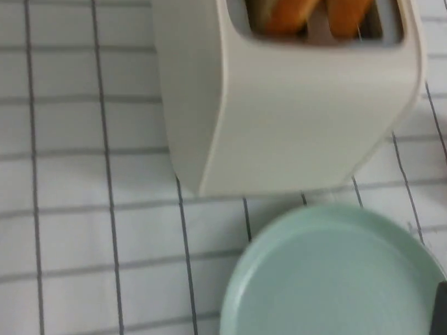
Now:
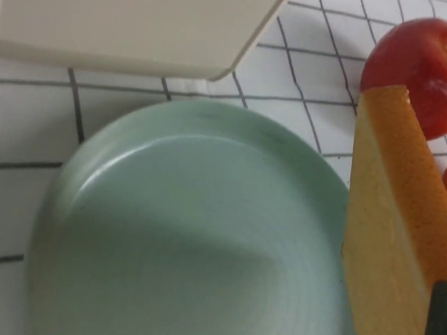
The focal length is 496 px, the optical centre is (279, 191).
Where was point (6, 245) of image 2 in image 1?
[209, 306]
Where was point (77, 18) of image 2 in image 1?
[247, 180]
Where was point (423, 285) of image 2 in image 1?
moved
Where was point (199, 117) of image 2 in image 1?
[323, 215]
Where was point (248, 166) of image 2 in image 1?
[359, 244]
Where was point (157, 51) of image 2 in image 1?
[293, 185]
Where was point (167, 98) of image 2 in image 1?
[302, 199]
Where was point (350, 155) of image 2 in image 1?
out of view
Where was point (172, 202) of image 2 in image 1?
[304, 276]
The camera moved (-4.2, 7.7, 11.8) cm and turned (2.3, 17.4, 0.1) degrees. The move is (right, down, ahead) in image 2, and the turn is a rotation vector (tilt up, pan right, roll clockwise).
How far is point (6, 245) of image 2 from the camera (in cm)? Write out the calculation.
Match in image 1: (209, 306)
Lens distortion: small
With the camera's turn undone = (209, 306) rotated by (-2.3, -17.4, -0.1) degrees = (42, 340)
Parallax in y = 340 - 245 = 95 px
Pixels from centre = 340 - 191 = 149 px
Depth = (focal length * move down - pixels from centre * move ahead) / parallax = (496 * 7.7 - 149 * 11.8) / 95 = (3819.2 - 1758.2) / 95 = 2061 / 95 = 21.7 cm
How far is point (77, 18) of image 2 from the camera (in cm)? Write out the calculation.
Match in image 1: (247, 180)
Lens distortion: small
With the camera's turn undone = (247, 180) rotated by (-2.3, -17.4, -0.1) degrees = (88, 200)
Parallax in y = 200 - 18 = 182 px
Pixels from centre = 200 - 191 = 9 px
Depth = (focal length * move down - pixels from centre * move ahead) / parallax = (496 * 7.7 - 9 * 11.8) / 182 = (3819.2 - 106.2) / 182 = 3713 / 182 = 20.4 cm
